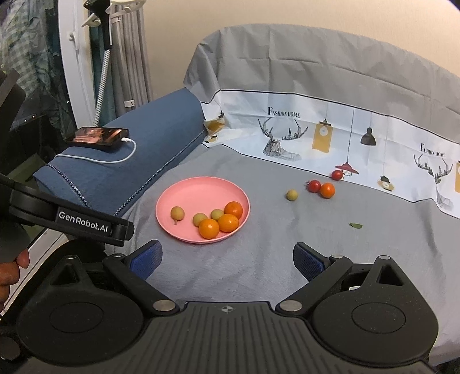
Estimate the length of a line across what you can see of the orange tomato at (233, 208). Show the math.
Actual size ≈ 3.7 cm
Edge pixels: (225, 205), (242, 212)
Size in the image = √((242 - 225)² + (212 - 205)²) = 18 px
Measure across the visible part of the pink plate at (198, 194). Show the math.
Actual size ≈ 19.6 cm
Edge pixels: (155, 210), (249, 210)
Size in the image = 249 - 155 = 94 px
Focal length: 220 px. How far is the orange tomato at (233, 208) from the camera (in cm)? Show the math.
Distance from the camera = focal length · actual size / size in the image = 220 · 3.7 / 18 = 45.2 cm
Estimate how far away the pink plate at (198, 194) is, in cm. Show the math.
Distance from the camera = focal length · actual size / size in the image = 220 · 19.6 / 94 = 45.9 cm
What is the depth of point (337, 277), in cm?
7.1
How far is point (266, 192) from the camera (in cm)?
52.0
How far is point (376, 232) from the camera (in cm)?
39.6
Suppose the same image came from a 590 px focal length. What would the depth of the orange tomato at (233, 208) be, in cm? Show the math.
Distance from the camera = focal length · actual size / size in the image = 590 · 3.7 / 18 = 121.3 cm
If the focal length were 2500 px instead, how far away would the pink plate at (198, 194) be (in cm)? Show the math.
Distance from the camera = focal length · actual size / size in the image = 2500 · 19.6 / 94 = 521.3 cm
